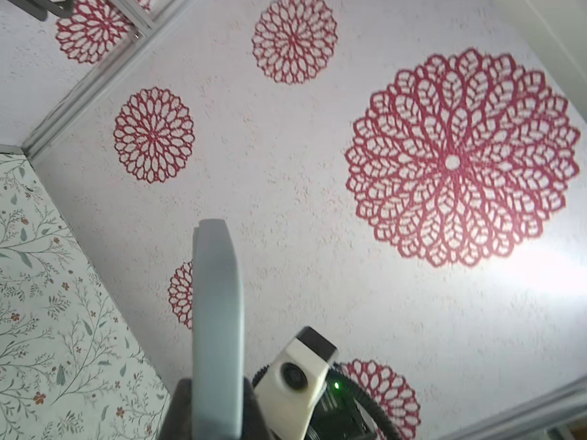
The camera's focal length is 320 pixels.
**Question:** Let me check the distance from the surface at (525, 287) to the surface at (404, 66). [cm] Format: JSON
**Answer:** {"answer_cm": 45.0}

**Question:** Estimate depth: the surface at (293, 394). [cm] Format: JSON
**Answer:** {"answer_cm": 24.4}

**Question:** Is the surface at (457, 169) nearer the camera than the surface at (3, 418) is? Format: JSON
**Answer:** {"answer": false}

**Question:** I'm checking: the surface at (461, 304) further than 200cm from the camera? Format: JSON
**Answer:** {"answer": false}

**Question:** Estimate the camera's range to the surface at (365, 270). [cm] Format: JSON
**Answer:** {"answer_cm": 72.6}

